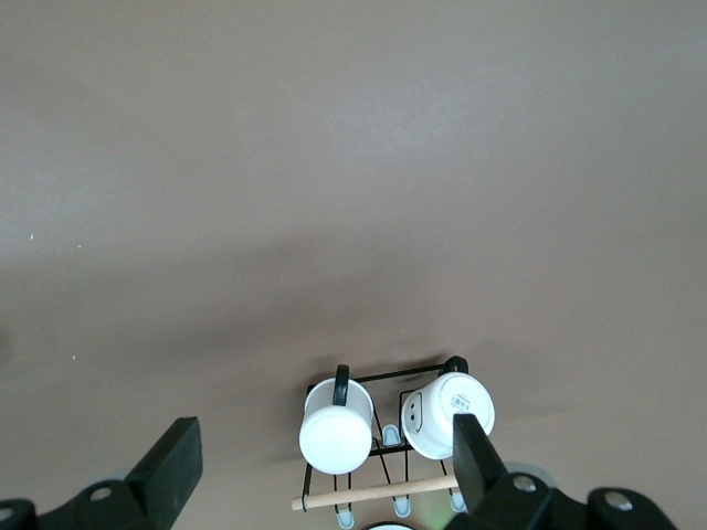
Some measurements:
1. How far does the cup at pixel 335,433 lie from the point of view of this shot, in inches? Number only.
19.7
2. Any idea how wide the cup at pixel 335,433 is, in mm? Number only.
82
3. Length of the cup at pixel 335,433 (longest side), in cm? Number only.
12.7
